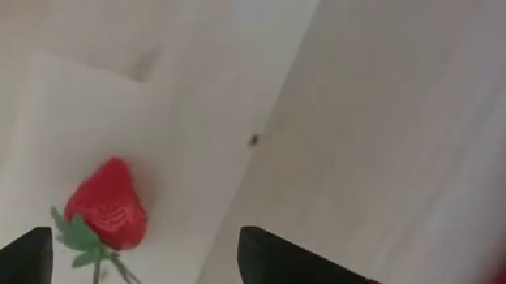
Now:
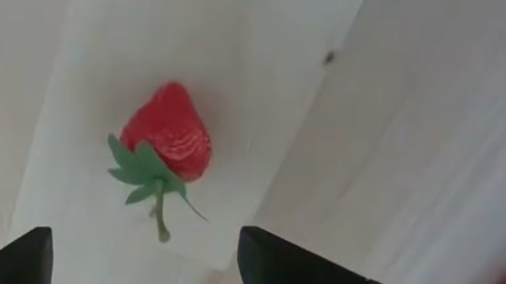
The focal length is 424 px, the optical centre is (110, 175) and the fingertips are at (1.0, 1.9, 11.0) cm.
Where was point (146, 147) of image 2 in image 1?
[78, 219]
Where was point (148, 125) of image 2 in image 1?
[83, 199]
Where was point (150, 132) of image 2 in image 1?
[85, 205]
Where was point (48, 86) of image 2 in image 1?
[6, 158]
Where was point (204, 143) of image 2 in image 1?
[136, 216]
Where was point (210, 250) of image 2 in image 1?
out of view
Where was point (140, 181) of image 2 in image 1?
[82, 248]
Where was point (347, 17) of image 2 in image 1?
[267, 105]
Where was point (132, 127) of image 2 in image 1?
[73, 198]
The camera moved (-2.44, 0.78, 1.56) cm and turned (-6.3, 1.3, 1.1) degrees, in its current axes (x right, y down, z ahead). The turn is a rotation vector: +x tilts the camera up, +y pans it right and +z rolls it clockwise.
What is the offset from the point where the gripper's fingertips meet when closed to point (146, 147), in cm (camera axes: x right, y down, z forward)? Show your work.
In image 1: (78, 219)
Lens distortion: small
Without the rotation = (78, 219) rotated by (6.3, -1.3, -1.1) degrees = (69, 173)
Disparity in x = 69 - 146 = -77 px
Pixels from centre = 69 - 110 = -41 px
Depth = (focal length * move right - pixels from centre * move ahead) / disparity = (424 * (-2.44) - (-41) * 1.56) / (-77) = (-1034.56 - (-63.96)) / (-77) = -970.6 / (-77) = 12.6 cm
Right of the camera = (x - centre x) * depth / focal length = (146 - 110) * 12.6 / 424 = 1.1 cm
Down from the camera = (y - centre y) * depth / focal length = (147 - 175) * 12.6 / 424 = -0.8 cm
Offset = (right, down, depth) - fingertips = (1.1, -0.8, 12.6) - (1.0, 1.9, 11.0) = (0.1, -2.7, 1.6) cm
Would closing now pinch that exact spot? no
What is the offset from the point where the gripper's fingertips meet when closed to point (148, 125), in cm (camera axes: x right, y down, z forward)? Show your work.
In image 1: (83, 199)
Lens distortion: small
Without the rotation = (83, 199) rotated by (6.3, -1.3, -1.1) degrees = (73, 153)
Disparity in x = 73 - 148 = -75 px
Pixels from centre = 73 - 110 = -37 px
Depth = (focal length * move right - pixels from centre * move ahead) / disparity = (424 * (-2.44) - (-37) * 1.56) / (-75) = (-1034.56 - (-57.72)) / (-75) = -976.84 / (-75) = 13.0 cm
Right of the camera = (x - centre x) * depth / focal length = (148 - 110) * 13.0 / 424 = 1.2 cm
Down from the camera = (y - centre y) * depth / focal length = (125 - 175) * 13.0 / 424 = -1.5 cm
Offset = (right, down, depth) - fingertips = (1.2, -1.5, 13.0) - (1.0, 1.9, 11.0) = (0.2, -3.4, 2.0) cm
Would closing now pinch that exact spot? no
